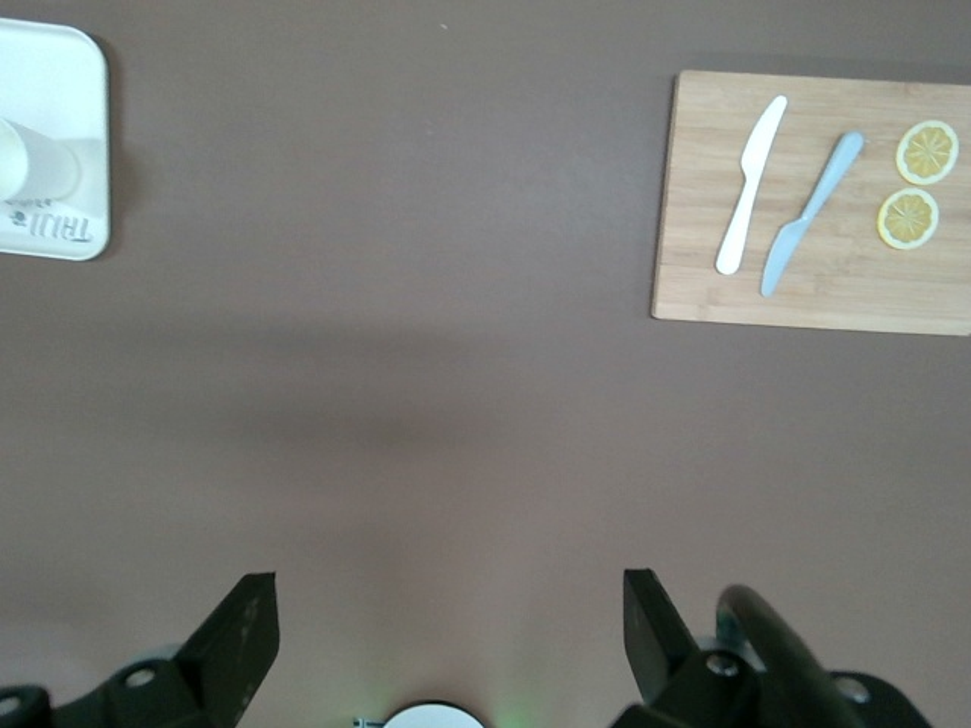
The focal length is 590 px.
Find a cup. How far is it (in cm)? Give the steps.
Pixel: (38, 167)
Edge pixels: (40, 134), (40, 197)
Span in the image = 197 - 134 = 63 px
Actual span ~ 5.9 cm
Distance = focal length * actual span / span in the image = 590 * 5.9 / 63 = 55.3 cm
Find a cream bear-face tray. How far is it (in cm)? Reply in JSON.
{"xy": [52, 69], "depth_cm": 56.9}
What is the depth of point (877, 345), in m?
0.611
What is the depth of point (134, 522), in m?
0.658
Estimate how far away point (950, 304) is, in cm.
59.6
